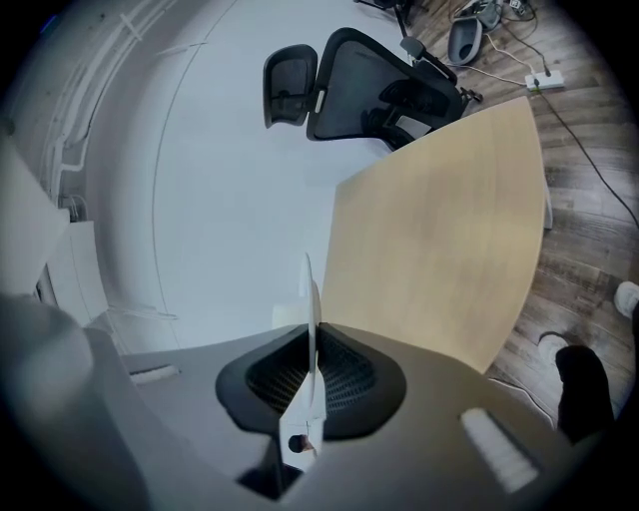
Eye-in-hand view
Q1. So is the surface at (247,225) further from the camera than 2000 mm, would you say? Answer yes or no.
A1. no

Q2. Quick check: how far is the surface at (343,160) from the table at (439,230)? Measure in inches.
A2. 35.1 in

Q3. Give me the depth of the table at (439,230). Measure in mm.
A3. 257 mm

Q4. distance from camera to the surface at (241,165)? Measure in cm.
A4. 85.2 cm

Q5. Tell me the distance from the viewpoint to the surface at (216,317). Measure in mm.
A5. 1054 mm

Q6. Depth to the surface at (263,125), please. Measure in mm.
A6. 807 mm

